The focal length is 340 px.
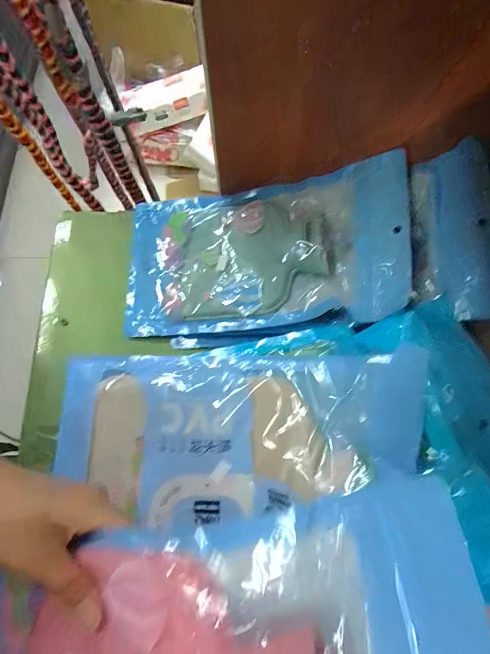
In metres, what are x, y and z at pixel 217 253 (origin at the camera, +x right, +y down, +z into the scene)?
(-0.035, -0.092, 0.428)

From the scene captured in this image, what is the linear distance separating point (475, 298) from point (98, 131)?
1.491 ft

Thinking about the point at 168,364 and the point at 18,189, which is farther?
the point at 18,189

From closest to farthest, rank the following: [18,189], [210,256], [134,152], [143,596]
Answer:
[143,596]
[210,256]
[134,152]
[18,189]

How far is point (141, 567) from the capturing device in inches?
7.55

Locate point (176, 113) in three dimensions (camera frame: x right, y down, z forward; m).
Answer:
(-0.241, -0.752, 1.215)

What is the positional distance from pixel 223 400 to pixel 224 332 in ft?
0.297

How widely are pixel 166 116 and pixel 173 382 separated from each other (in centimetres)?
119.2

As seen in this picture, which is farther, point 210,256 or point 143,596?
point 210,256

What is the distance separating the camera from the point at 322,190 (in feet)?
1.328

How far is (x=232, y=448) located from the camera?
0.330 m

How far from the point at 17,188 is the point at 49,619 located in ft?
4.626

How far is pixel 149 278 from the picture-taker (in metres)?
0.434

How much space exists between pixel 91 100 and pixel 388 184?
0.327 metres

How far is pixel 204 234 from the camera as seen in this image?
1.442ft

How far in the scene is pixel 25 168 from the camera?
1183mm

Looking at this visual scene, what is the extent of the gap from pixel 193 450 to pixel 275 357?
121 mm

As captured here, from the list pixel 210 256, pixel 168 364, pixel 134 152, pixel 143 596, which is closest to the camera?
pixel 143 596

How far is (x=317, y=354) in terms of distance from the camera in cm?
33.6

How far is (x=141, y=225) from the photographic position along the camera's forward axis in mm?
460

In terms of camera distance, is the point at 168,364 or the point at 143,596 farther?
the point at 168,364

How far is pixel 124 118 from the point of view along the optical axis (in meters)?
0.397

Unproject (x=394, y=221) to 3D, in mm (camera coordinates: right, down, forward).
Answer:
(155, -110, 358)
